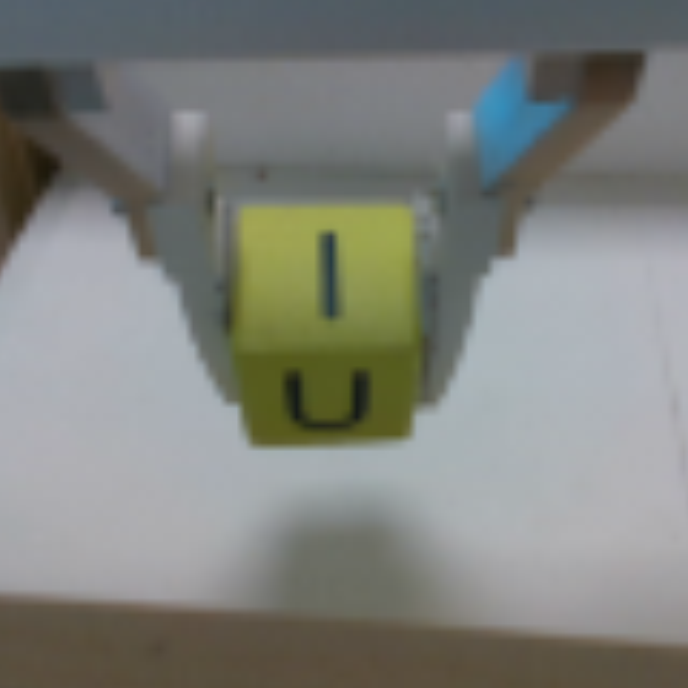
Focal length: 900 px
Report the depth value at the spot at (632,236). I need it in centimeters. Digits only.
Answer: 30.7
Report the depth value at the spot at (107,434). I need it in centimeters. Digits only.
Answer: 25.7
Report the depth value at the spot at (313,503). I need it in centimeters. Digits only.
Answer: 23.9
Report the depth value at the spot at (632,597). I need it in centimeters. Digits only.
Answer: 21.6
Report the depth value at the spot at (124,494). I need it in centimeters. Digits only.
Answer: 24.2
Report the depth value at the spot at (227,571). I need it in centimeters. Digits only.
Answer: 22.5
